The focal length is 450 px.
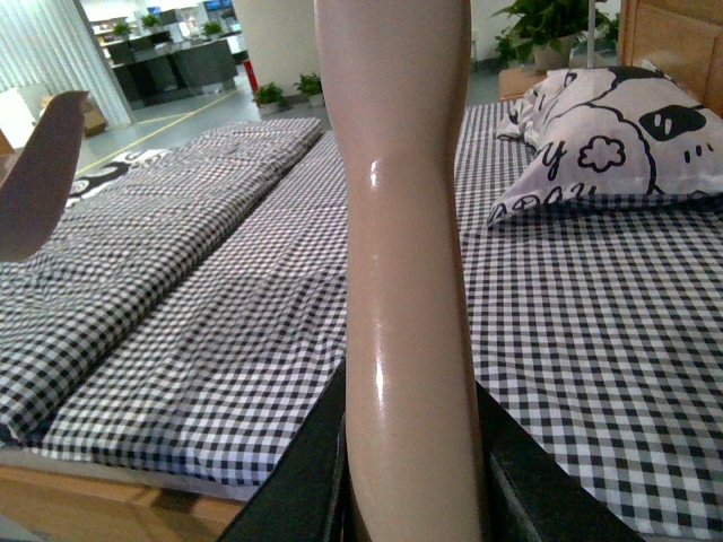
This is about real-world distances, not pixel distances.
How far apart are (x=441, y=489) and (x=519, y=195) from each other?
78.6 cm

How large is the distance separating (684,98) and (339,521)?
0.934m

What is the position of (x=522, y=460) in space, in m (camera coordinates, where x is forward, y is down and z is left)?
(0.068, 0.028, -0.024)

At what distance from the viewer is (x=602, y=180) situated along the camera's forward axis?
0.741 m

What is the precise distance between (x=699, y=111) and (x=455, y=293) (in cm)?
87.3

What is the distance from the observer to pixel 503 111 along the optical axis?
1.390m

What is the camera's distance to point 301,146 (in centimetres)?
155.6

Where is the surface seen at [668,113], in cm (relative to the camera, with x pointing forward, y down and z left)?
(72.2, -26.4, -49.7)

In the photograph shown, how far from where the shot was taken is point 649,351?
52.6 centimetres

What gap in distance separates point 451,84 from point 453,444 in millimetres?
77

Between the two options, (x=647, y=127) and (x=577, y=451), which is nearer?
(x=577, y=451)

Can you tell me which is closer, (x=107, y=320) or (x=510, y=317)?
(x=510, y=317)

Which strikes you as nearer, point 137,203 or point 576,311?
point 576,311

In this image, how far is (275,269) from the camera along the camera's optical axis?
0.890 metres

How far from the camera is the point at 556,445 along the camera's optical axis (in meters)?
0.453

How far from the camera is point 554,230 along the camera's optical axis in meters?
0.792

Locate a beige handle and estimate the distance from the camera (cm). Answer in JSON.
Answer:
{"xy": [402, 283], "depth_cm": 8.3}

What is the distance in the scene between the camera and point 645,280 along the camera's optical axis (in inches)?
24.90
